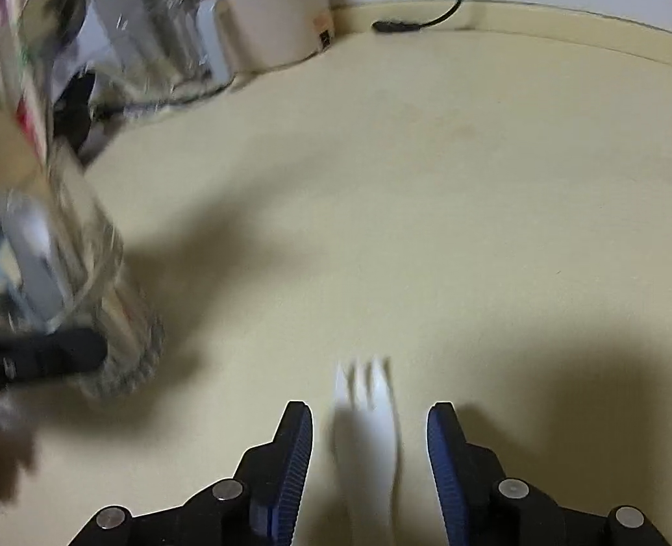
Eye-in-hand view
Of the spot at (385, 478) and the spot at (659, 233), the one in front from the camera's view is the spot at (385, 478).
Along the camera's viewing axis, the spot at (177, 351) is 180 mm out.
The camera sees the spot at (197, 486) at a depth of 131 mm.
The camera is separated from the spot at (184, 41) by 475 mm.
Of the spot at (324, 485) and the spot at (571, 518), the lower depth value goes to the spot at (571, 518).
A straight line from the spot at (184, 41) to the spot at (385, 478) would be 586 mm long.
